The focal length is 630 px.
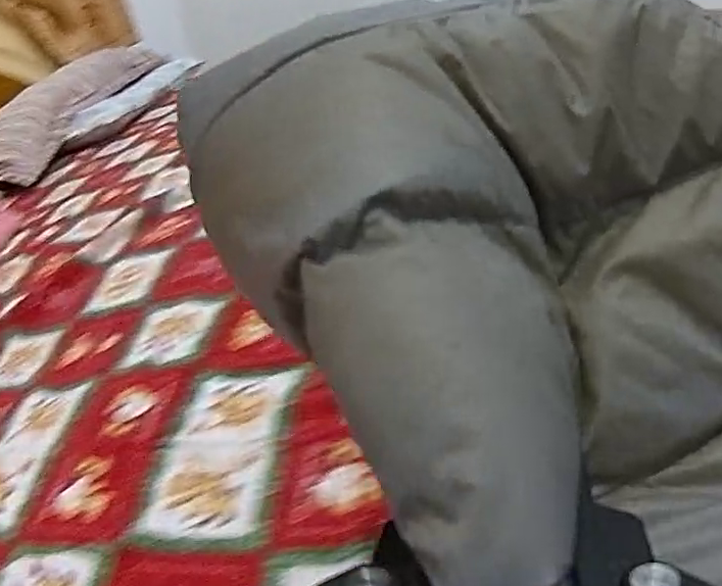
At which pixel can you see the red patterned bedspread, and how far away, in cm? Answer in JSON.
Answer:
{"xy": [68, 425], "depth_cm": 44.8}

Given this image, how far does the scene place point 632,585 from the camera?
71 mm

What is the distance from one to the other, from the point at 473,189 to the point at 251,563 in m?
0.270

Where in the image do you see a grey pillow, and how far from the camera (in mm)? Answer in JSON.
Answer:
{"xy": [48, 118], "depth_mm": 1176}

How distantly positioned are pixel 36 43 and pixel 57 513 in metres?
1.534

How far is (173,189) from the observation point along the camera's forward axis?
30.97 inches

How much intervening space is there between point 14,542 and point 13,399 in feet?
0.597

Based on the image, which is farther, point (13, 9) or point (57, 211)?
point (13, 9)

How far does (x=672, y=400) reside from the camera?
125 mm

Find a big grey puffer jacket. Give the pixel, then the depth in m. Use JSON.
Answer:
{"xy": [631, 241], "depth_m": 0.140}

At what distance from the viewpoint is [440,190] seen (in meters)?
0.114

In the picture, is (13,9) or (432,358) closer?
(432,358)

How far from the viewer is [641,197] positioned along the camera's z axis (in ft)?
0.485

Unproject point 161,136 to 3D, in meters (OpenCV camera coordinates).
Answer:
(-0.376, -0.282, 1.092)

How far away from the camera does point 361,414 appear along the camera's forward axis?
0.305 ft

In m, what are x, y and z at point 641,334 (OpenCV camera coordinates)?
(0.063, 0.009, 0.131)

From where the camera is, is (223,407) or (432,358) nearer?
(432,358)

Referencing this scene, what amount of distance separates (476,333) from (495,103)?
7.0 centimetres

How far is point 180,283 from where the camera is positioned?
584 mm

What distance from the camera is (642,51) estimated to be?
0.490 feet
